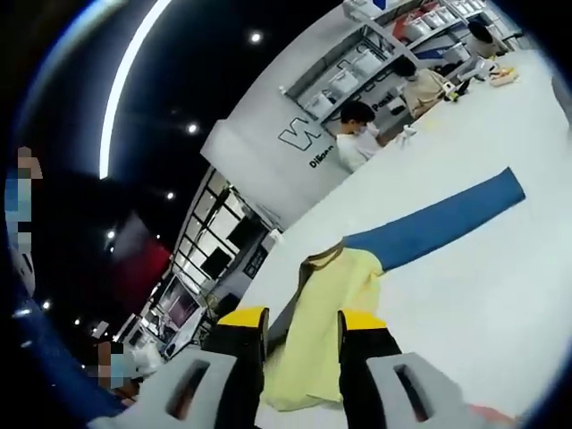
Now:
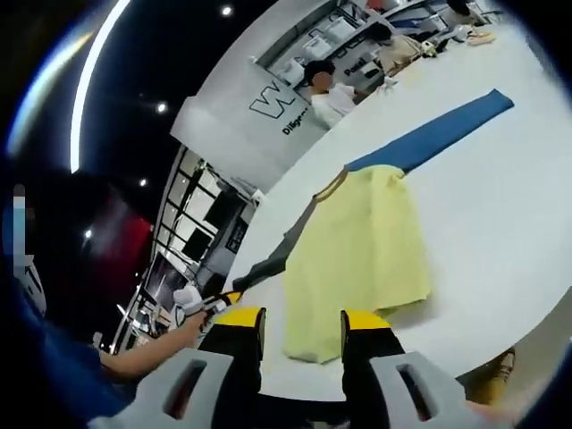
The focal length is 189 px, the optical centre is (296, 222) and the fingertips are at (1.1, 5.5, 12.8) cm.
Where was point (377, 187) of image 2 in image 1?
[356, 279]
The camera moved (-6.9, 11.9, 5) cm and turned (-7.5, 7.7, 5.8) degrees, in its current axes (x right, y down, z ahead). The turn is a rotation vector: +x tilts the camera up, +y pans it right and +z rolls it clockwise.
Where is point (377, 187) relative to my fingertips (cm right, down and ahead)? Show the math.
In image 1: (356, 279)
Lens distortion: too large to triangulate
Depth by eye: about 30.4 cm
Right of the camera: about 14.2 cm
Down from the camera: about -6.2 cm
Offset = (right, down, depth) - fingertips = (14.2, -6.2, 30.4) - (1.1, 5.5, 12.8) = (13.1, -11.7, 17.6) cm
Would the fingertips close on that exact spot? no
